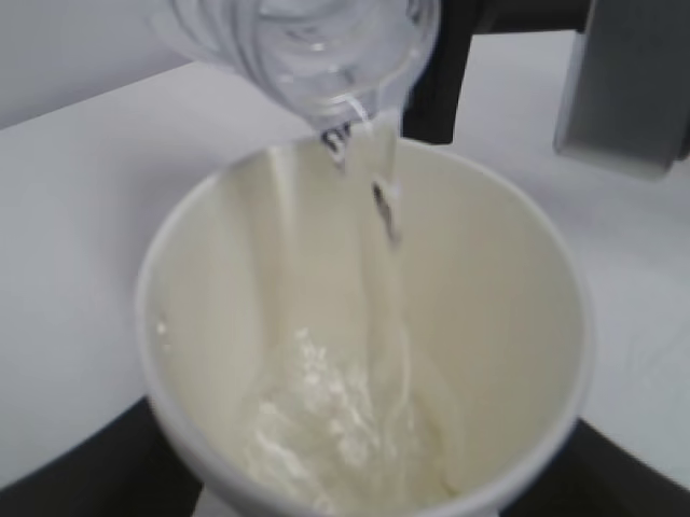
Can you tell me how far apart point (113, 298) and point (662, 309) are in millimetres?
262

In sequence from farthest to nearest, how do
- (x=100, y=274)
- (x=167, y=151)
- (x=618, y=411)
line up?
(x=167, y=151)
(x=100, y=274)
(x=618, y=411)

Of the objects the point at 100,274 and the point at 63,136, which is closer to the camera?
the point at 100,274

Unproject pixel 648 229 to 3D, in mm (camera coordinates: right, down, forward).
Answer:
(169, -6, 298)

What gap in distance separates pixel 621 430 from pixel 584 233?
118mm

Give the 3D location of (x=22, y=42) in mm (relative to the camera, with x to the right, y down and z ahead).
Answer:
(-208, -128, 344)

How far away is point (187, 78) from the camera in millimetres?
409

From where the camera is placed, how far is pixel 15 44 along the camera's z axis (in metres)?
0.342

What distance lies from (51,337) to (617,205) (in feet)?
1.007

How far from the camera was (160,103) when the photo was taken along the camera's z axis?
382 millimetres

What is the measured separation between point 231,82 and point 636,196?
0.952ft

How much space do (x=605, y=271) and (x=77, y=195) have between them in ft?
0.964

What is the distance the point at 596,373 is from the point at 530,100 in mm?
239

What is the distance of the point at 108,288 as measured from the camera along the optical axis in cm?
25.8

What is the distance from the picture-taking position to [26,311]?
0.813ft

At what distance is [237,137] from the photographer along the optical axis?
352mm

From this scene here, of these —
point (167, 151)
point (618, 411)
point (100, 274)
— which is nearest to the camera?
point (618, 411)

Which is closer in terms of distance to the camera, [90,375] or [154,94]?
[90,375]

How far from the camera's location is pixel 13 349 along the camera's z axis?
0.232 metres

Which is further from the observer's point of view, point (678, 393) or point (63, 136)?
point (63, 136)

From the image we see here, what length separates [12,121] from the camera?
369 millimetres

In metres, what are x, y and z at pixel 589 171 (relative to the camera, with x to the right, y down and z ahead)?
(0.155, -0.044, 0.339)

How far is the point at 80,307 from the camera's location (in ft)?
0.817
